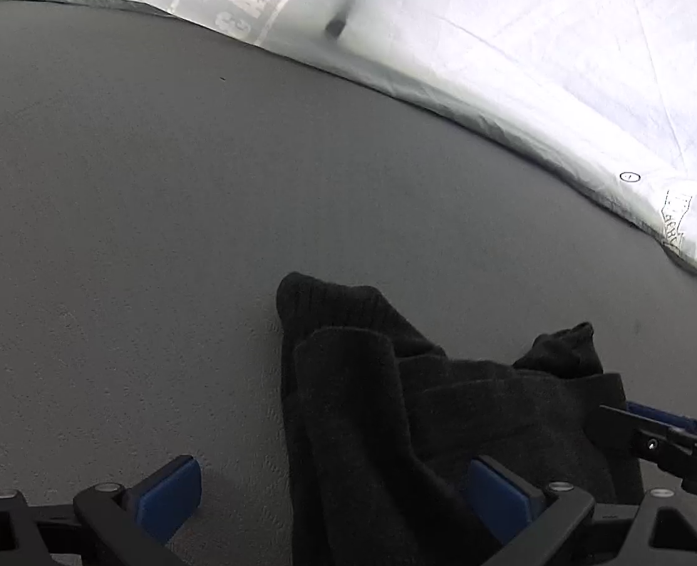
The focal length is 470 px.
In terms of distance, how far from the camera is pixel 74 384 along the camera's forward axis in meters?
0.147

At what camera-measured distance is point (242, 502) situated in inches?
5.90

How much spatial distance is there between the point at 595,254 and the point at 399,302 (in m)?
0.282

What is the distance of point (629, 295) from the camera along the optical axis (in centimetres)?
41.2

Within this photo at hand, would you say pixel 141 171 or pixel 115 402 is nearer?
pixel 115 402

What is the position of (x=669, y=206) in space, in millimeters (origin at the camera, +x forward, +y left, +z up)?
(527, -436, 122)

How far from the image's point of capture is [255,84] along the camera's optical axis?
1.040 feet

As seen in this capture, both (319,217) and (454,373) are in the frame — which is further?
(319,217)

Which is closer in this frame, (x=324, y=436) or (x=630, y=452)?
(x=324, y=436)

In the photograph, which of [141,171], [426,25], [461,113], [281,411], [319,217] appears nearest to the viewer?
[281,411]

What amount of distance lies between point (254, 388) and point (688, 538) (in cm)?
15.7

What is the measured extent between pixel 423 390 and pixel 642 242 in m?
0.518

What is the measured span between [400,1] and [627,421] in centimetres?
34.0

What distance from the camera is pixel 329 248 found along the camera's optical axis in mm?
248

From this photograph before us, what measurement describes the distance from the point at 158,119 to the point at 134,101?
24mm

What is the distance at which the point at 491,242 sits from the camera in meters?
0.330

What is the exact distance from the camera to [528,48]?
0.355 metres

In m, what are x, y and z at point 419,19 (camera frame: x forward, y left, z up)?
(0.347, -0.060, 0.225)

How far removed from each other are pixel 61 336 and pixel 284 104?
0.745 feet

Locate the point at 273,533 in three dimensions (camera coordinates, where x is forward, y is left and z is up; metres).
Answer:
(0.148, 0.026, -0.088)

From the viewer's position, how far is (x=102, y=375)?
15.4 centimetres

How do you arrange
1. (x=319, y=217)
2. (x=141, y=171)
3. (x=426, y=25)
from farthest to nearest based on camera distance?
(x=426, y=25) > (x=319, y=217) > (x=141, y=171)

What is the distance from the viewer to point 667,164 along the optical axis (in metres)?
0.458
